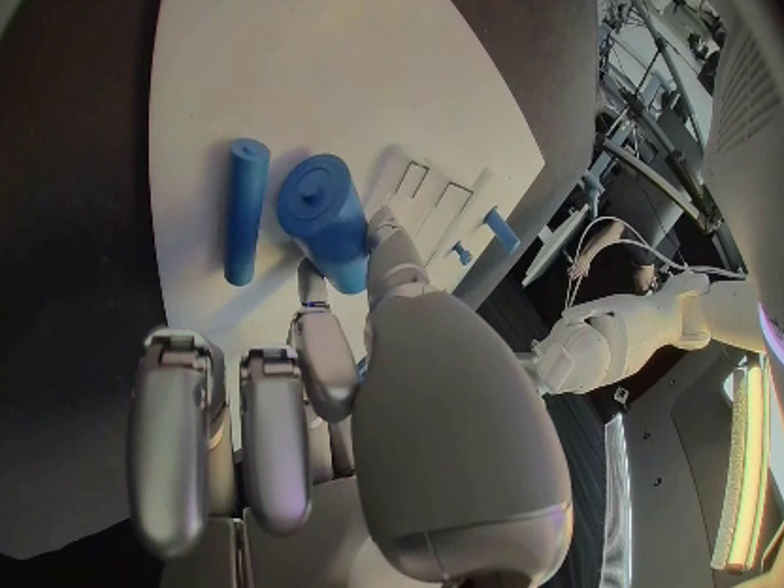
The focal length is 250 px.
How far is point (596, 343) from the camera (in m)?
0.285
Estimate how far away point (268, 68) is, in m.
0.067
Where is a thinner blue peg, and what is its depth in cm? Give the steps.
Pixel: (244, 210)
Edge pixels: (243, 285), (249, 140)
Size in pixels = sqrt((249 - 243)**2 + (285 - 140)**2) = 145 px
True size ~ 5.4 cm
Distance from the camera = focal length * true size / size in pixels = 250 * 5.4 / 145 = 9.3 cm
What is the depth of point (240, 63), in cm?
6.0
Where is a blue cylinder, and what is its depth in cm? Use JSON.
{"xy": [325, 219], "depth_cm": 9.8}
